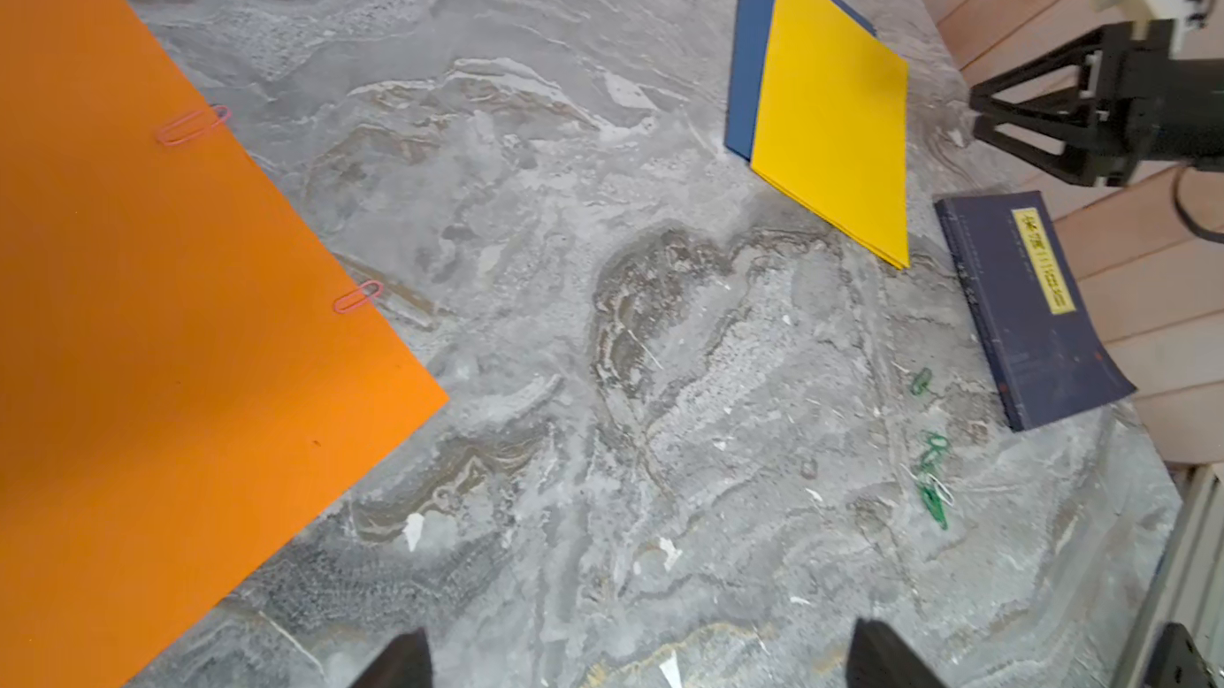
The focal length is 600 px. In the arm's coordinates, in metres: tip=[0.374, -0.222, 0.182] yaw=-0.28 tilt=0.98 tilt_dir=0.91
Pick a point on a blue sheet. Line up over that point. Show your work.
Blue sheet: at (755, 39)
Going straight down, the gripper lands at: (436, 615)
Offset right in the image: about 0.178 m
Offset up in the image: about 0.353 m
Image right, in the arm's axes = (cos(yaw), sin(yaw)) = (cos(-0.28), sin(-0.28)) = (0.961, -0.276)
Image up, in the arm's axes = (-sin(yaw), cos(yaw)) = (0.276, 0.961)
Move = offset right * image right + offset up * image up = 0.178 * (0.961, -0.276) + 0.353 * (0.276, 0.961) = (0.268, 0.290) m
New position = tip + move = (0.374, -0.222) + (0.268, 0.290) = (0.642, 0.068) m
Length of the move = sqrt(0.268^2 + 0.290^2) = 0.395 m
Lined up before the move (within 0.02 m)? 0.395 >= 0.02, so no
